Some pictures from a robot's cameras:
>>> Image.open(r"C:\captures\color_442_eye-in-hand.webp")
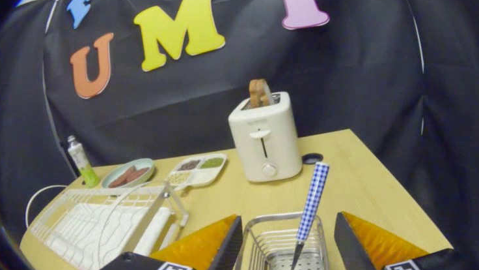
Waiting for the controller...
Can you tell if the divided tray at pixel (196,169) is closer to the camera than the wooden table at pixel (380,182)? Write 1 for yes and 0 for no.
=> 0
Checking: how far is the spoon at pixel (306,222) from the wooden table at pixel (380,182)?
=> 22.3 cm
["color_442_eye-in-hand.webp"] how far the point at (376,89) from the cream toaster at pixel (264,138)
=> 50.2 cm
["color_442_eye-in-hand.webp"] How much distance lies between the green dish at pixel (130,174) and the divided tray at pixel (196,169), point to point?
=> 29.0 cm
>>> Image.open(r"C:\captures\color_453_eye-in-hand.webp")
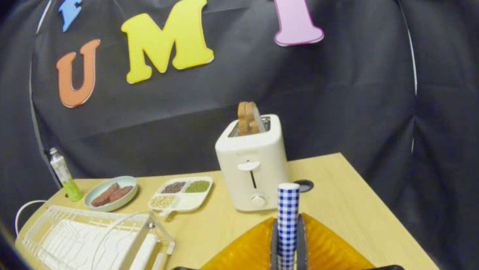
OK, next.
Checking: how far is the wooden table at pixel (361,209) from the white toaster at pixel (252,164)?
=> 21.0 cm
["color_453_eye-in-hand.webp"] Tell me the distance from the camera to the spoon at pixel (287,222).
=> 10.6 cm
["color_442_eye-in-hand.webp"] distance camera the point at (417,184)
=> 64.3 cm
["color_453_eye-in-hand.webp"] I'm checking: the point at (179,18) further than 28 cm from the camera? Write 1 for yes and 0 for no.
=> 1
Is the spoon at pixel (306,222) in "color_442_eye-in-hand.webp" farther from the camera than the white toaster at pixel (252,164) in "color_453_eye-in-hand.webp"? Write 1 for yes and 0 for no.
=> 0
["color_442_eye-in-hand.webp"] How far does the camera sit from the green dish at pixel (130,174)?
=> 63.7 cm
